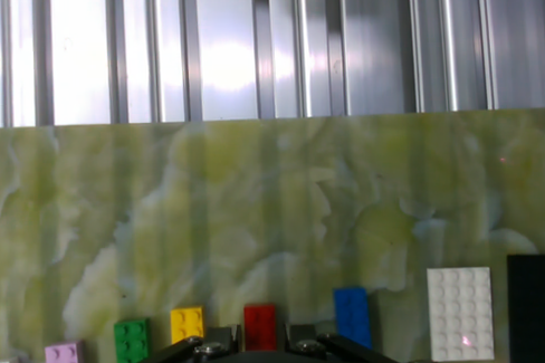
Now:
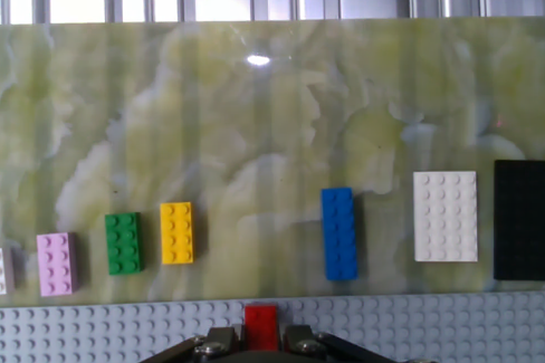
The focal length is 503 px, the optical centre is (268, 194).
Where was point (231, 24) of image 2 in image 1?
[238, 122]
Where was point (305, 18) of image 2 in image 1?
[312, 115]
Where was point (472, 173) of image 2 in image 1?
[486, 269]
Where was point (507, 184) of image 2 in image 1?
[521, 279]
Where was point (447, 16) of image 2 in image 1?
[454, 110]
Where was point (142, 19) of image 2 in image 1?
[148, 120]
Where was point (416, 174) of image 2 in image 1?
[429, 271]
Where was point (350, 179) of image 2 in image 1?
[363, 277]
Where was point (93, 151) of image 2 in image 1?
[100, 255]
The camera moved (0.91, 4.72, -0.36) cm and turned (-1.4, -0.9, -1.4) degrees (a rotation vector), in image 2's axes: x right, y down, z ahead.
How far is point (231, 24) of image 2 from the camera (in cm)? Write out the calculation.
In image 1: (238, 122)
Lens distortion: small
Corrected for the turn = (238, 122) rotated by (1.4, 0.9, 1.4) degrees = (248, 109)
Disparity in y = 109 - 24 = 85 px
Pixels from centre = 109 - 194 = -85 px
Depth = (focal length · move down - pixels from centre · move ahead) / disparity = (503 · 4.72 - (-85) · (-0.36)) / 85 = (2374.16 - 30.6) / 85 = 2343.56 / 85 = 27.6 cm
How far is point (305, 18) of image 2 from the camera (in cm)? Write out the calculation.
In image 1: (312, 115)
Lens distortion: small
Corrected for the turn = (312, 115) rotated by (1.4, 0.9, 1.4) degrees = (322, 103)
Disparity in y = 103 - 18 = 85 px
Pixels from centre = 103 - 194 = -91 px
Depth = (focal length · move down - pixels from centre · move ahead) / disparity = (503 · 4.72 - (-91) · (-0.36)) / 85 = (2374.16 - 32.76) / 85 = 2341.4 / 85 = 27.5 cm
